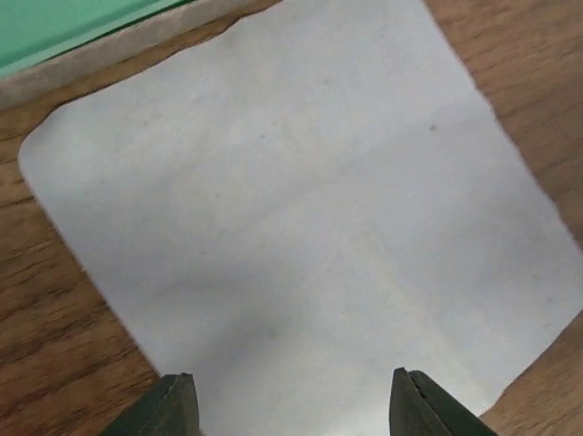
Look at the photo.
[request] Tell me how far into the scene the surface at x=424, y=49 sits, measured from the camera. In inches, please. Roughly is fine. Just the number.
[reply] 6
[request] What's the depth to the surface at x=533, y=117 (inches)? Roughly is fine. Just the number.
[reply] 7
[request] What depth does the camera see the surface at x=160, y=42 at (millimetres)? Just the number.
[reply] 133
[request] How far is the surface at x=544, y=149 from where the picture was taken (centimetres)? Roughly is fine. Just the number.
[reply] 17
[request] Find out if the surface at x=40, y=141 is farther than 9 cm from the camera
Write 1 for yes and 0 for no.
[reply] 1
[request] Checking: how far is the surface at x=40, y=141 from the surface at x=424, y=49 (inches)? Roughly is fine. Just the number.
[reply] 5
